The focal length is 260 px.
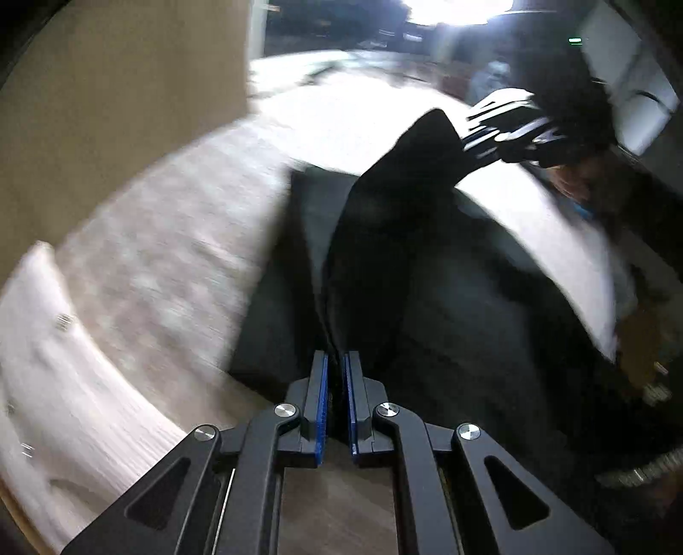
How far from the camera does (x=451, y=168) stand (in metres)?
0.169

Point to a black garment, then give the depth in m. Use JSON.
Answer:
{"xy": [427, 273], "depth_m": 0.200}

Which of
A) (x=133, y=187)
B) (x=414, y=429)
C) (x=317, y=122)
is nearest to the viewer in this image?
(x=414, y=429)

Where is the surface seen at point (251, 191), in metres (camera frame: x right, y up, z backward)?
(-0.082, 0.093, -0.227)

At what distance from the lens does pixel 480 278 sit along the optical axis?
217 mm

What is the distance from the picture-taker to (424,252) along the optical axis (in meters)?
0.207

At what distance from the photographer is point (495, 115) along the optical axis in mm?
157

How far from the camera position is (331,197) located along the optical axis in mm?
218

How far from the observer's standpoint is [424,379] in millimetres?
164

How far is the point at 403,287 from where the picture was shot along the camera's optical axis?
0.185 m

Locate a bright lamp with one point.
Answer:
(456, 4)

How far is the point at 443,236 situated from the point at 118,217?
0.333 meters

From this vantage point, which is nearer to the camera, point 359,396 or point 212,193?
point 359,396

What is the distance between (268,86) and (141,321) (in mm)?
416

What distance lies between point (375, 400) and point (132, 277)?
216 mm

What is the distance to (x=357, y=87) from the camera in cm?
37.2

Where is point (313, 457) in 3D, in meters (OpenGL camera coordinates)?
(-0.007, -0.045, -0.060)

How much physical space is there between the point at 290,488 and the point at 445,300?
0.581 feet

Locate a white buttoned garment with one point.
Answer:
(55,384)

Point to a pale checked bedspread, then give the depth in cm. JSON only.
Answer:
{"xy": [170, 255], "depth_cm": 18.9}

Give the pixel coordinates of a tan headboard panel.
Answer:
[106,106]

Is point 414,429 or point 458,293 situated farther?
point 458,293
